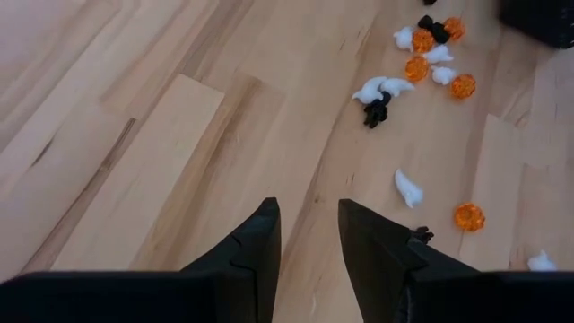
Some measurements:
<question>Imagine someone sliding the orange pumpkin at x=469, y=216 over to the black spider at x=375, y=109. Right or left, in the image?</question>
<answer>Left.</answer>
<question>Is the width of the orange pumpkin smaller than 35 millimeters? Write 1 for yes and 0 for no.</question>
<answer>1</answer>
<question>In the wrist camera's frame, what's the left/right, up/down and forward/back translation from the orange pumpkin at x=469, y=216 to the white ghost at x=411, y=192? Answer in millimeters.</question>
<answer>52 millimeters left, 21 millimeters up and 5 millimeters back.</answer>
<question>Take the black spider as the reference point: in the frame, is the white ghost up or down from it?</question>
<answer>Down.</answer>
